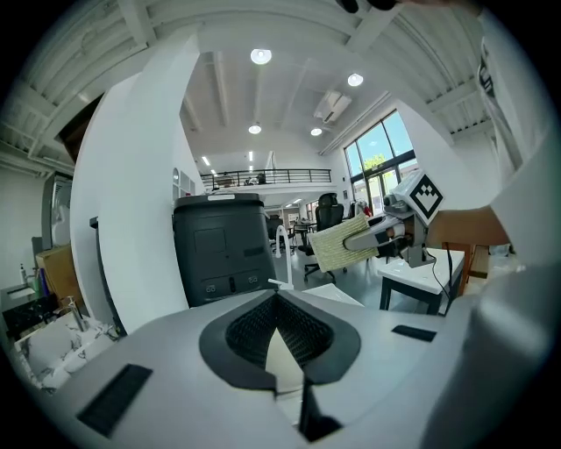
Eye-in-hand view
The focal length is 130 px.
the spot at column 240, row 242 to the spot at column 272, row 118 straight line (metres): 6.2
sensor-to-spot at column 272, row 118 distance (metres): 4.8
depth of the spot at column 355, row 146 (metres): 5.0
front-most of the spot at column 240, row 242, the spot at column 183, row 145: spot at column 240, row 242
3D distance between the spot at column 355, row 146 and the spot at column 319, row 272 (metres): 6.0
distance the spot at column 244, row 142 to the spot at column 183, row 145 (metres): 3.9
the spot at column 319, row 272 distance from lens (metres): 1.9
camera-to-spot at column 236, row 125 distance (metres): 4.9
